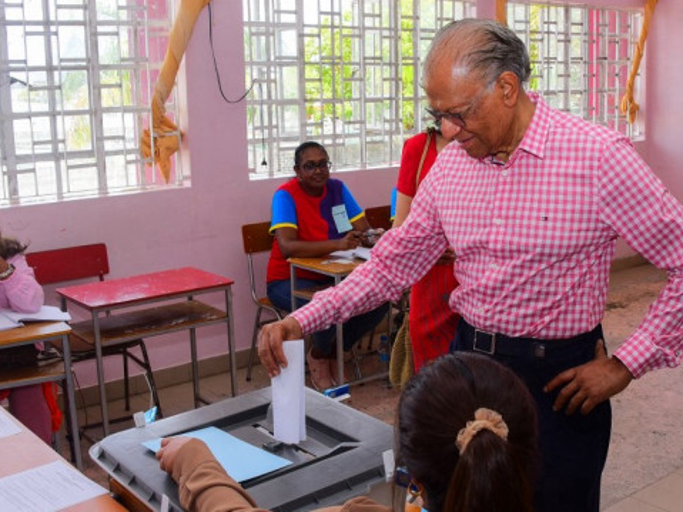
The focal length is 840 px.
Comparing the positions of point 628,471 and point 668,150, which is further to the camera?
point 668,150

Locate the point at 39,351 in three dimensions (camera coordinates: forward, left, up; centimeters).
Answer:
(351, 128, -40)

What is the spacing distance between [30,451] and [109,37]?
3197mm

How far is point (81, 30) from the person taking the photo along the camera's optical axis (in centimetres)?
436

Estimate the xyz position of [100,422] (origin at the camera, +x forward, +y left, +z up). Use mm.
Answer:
(4115, 1193, -826)

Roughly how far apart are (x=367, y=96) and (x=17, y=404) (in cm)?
321

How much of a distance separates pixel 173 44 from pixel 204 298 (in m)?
1.44

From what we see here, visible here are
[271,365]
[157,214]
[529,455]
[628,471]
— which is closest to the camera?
[529,455]

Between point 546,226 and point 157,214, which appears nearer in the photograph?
point 546,226

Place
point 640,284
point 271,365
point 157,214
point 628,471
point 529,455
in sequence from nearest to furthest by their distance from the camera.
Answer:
point 529,455 → point 271,365 → point 628,471 → point 157,214 → point 640,284

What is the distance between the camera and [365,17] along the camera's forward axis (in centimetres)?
554

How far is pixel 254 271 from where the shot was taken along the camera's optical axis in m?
5.12

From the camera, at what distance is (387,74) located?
573 cm

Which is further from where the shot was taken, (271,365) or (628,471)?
(628,471)

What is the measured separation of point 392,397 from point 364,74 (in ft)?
7.29

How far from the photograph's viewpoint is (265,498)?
4.60 feet

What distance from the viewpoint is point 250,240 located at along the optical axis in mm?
4861

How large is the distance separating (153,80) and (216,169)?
0.61 m

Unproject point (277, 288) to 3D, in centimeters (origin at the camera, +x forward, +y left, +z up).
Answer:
(472, 36, -19)

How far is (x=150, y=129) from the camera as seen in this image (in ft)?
15.2

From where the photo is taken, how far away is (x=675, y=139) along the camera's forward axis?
753 centimetres

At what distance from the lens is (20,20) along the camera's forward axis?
4.12m

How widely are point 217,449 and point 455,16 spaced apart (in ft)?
16.9
